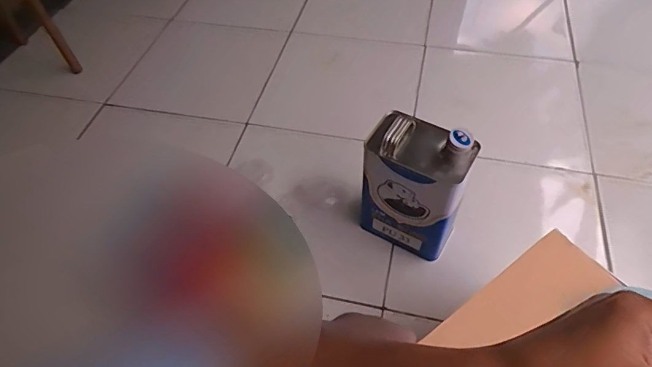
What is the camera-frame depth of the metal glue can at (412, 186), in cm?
80.2
